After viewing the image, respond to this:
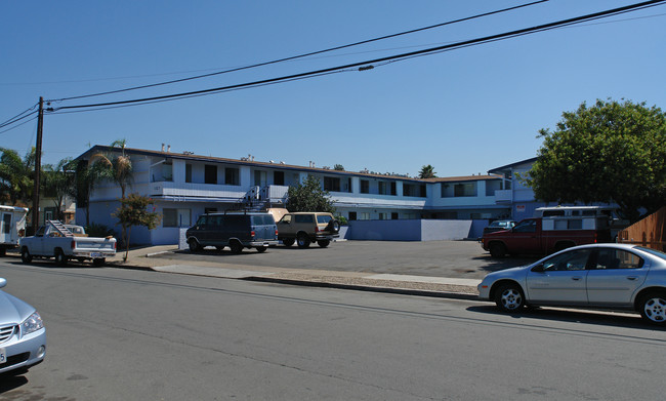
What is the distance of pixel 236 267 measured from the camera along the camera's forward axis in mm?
21406

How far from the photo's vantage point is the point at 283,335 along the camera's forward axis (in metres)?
8.03

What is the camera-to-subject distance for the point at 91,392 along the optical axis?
17.8 ft

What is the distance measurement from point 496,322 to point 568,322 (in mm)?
1314

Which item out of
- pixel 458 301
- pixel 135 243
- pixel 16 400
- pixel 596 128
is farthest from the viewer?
pixel 135 243

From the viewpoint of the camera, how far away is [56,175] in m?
38.0

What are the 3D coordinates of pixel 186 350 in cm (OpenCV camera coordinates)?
(-198, 203, 717)

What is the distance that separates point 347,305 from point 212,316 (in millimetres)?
3078

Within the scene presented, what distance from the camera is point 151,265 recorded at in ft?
73.4

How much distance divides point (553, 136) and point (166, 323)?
17145mm

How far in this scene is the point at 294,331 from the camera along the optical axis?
329 inches

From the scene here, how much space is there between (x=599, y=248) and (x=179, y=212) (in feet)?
96.4

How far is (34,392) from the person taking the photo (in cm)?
548

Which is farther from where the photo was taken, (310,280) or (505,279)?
(310,280)

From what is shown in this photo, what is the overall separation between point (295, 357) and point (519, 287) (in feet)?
18.2

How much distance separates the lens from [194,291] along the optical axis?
13750 mm

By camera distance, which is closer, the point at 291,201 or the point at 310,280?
the point at 310,280

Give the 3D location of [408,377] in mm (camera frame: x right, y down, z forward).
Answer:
(831, 1955, 5820)

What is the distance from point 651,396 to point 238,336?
5334 millimetres

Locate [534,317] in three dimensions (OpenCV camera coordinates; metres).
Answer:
(3.78, 2.19, 9.91)

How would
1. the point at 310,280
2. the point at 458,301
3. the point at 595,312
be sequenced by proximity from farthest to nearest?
the point at 310,280, the point at 458,301, the point at 595,312

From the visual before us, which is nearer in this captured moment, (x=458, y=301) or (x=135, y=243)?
(x=458, y=301)

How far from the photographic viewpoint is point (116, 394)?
5348 mm
